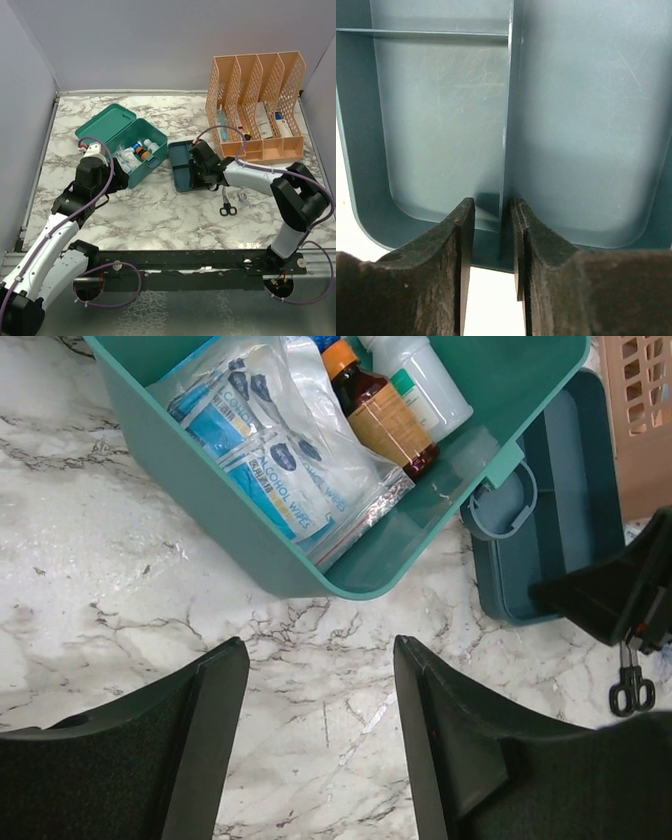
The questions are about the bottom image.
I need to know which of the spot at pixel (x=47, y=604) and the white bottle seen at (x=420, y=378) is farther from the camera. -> the white bottle seen at (x=420, y=378)
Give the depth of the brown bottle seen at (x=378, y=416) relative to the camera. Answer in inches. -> 10.4 in
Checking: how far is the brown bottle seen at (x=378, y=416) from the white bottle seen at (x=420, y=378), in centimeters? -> 4.5 cm
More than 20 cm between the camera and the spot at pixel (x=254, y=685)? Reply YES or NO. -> YES
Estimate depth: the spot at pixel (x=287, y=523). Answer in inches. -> 8.0 in
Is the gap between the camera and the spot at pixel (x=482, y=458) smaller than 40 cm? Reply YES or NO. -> YES
